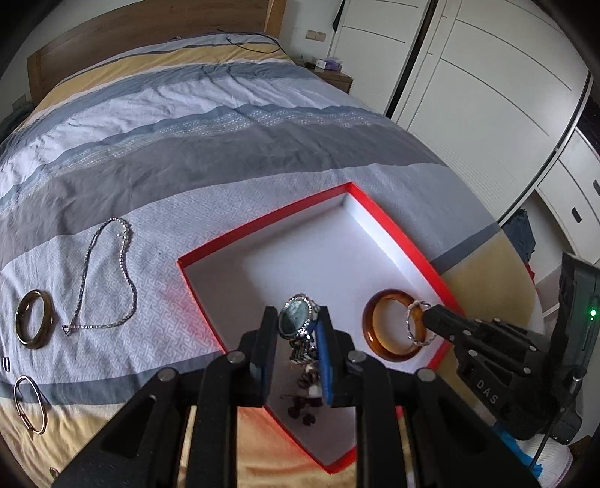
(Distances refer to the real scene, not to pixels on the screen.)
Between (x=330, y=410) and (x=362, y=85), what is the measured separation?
1.74m

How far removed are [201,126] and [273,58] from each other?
0.92 m

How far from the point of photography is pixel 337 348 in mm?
83

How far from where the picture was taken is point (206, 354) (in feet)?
0.54

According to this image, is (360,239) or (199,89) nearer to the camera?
(360,239)

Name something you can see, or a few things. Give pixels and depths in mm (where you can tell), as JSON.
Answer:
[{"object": "brown bangle", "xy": [34, 319]}, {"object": "silver necklace", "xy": [109, 270]}, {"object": "thin silver hoop", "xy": [30, 405]}, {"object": "red box", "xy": [398, 229], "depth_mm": 228}, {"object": "silver watch", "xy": [294, 323], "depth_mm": 111}]

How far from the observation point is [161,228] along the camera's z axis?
0.22 m

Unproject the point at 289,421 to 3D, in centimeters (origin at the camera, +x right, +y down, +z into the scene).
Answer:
(-0.6, 13.1, 14.4)

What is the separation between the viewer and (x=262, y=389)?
0.212ft

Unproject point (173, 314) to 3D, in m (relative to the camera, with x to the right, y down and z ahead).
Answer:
(-0.107, 0.053, 0.174)

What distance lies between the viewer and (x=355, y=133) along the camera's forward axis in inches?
16.38

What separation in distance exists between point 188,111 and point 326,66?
142.6 centimetres

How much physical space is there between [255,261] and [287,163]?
0.527 feet

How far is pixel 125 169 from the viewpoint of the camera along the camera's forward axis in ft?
0.84

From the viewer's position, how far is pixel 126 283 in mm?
179

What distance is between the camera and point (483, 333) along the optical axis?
0.13 m

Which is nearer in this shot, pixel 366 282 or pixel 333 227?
pixel 366 282

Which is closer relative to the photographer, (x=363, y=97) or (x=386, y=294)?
(x=386, y=294)
